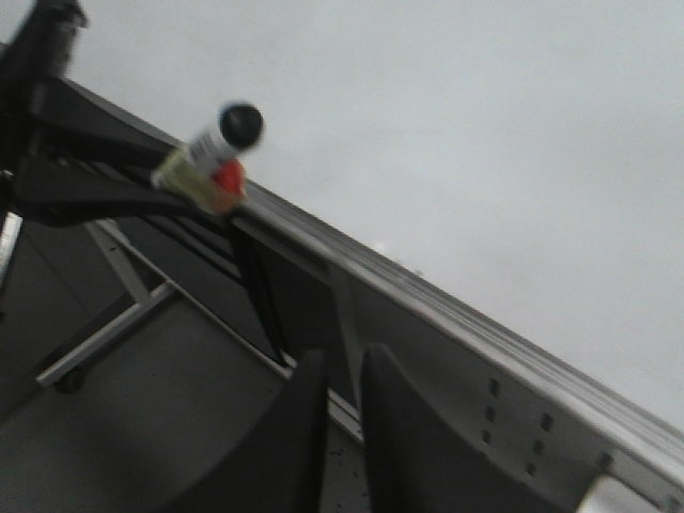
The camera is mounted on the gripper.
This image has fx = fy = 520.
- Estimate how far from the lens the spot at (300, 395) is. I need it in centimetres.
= 9.8
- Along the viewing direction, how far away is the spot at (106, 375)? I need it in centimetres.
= 130.2
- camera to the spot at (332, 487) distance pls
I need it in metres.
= 0.845
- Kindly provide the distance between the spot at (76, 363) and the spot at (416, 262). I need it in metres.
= 1.229
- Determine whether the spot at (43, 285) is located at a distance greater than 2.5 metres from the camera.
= nope
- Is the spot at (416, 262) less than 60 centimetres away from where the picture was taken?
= yep
